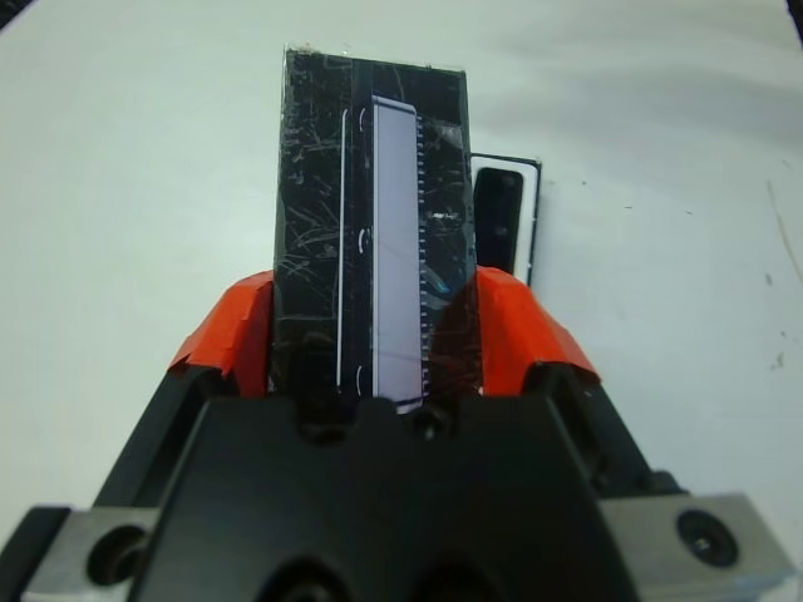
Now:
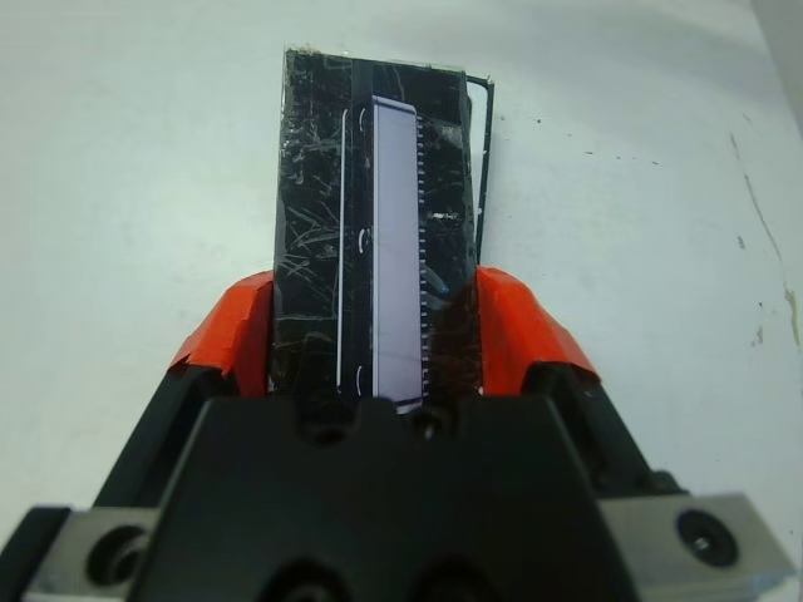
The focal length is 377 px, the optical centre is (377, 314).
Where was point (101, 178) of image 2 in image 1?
[260, 243]
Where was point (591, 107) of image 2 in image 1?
[631, 166]
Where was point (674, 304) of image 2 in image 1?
[699, 333]
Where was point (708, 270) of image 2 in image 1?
[734, 304]
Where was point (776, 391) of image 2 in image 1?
[792, 409]
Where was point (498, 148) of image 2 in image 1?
[547, 207]
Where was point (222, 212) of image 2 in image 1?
hidden
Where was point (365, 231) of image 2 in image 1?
moved
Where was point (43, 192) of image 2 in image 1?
[224, 253]
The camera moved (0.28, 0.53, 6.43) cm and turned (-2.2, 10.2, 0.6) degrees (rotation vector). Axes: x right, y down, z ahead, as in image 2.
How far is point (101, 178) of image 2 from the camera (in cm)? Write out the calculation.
Same point in image 1: (260, 243)
Lens distortion: small
Without the rotation = (260, 243) rotated by (2.2, -10.2, -0.6) degrees = (179, 223)
Disparity in x = 179 − 101 = 78 px
Pixels from centre = 179 − 377 = -198 px
Depth = (focal length × move right − pixels from centre × move ahead) ÷ disparity = (377 × 0.28 − (-198) × 6.43) ÷ 78 = (105.56 − (-1273.14)) ÷ 78 = 1378.7 ÷ 78 = 17.7 cm
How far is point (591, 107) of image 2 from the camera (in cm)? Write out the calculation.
Same point in image 1: (631, 166)
Lens distortion: small
Without the rotation = (631, 166) rotated by (2.2, -10.2, -0.6) degrees = (545, 162)
Disparity in y = 162 − 107 = 55 px
Pixels from centre = 162 − 314 = -152 px
Depth = (focal length × move down − pixels from centre × move ahead) ÷ disparity = (377 × 0.53 − (-152) × 6.43) ÷ 55 = (199.81 − (-977.36)) ÷ 55 = 1177.17 ÷ 55 = 21.4 cm
